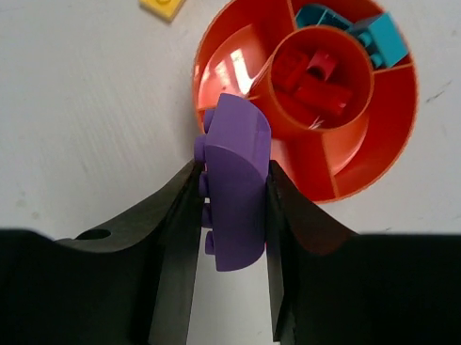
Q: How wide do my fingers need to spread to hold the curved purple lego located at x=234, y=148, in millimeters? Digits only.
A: 21
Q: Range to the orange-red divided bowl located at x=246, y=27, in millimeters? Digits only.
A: 301
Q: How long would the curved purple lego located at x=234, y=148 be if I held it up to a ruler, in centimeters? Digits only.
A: 7.0
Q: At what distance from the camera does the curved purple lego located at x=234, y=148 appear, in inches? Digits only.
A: 4.6
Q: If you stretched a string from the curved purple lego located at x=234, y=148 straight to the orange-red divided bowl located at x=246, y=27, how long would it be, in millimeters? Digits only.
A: 204
